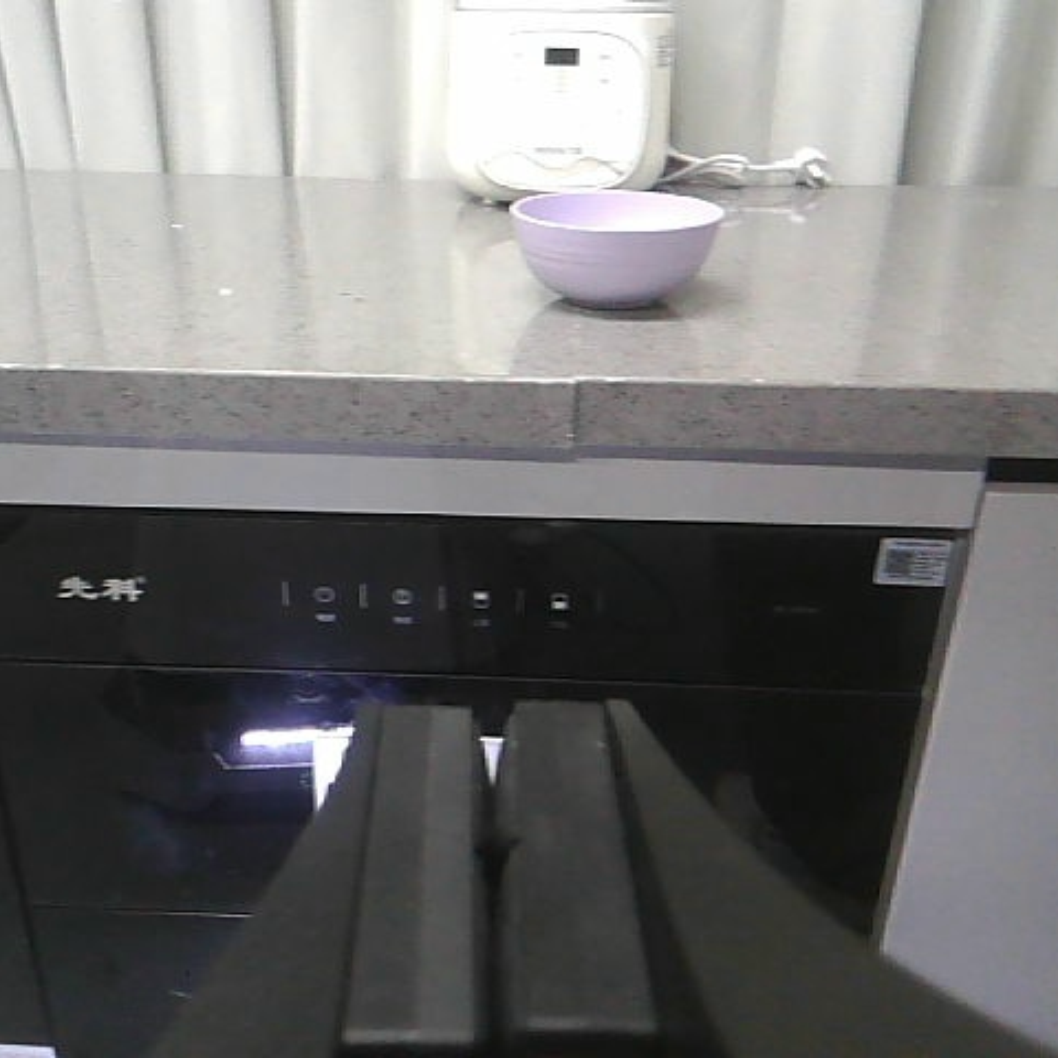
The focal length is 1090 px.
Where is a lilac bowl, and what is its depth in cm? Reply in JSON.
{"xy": [607, 247], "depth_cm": 65.0}
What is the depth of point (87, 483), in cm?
63.4
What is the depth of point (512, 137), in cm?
96.2
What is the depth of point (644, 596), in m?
0.646
